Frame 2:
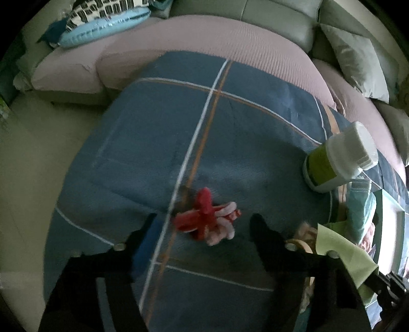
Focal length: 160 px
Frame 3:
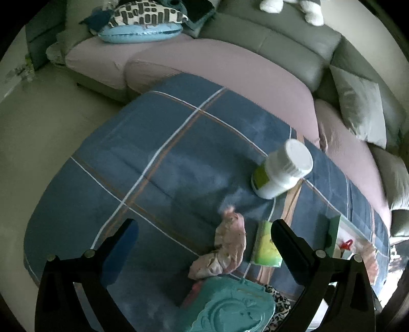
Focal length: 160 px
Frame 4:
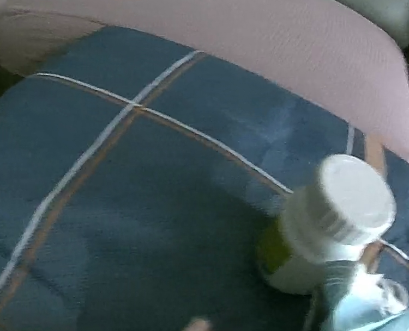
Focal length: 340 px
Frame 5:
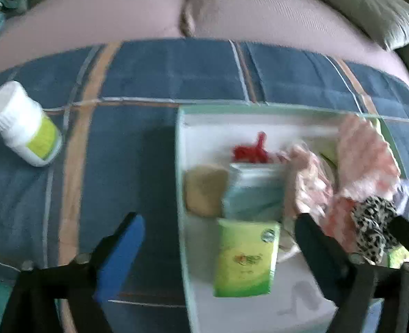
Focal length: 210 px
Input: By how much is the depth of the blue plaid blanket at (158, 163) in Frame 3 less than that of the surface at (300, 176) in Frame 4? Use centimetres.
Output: 6.6 centimeters
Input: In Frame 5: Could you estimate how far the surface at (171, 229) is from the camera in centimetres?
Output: around 18.2 centimeters
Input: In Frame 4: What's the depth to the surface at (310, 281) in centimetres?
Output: around 19.3 centimeters
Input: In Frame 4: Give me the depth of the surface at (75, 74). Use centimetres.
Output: around 30.6 centimeters
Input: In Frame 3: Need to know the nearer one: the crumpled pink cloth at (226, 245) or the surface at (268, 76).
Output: the crumpled pink cloth at (226, 245)
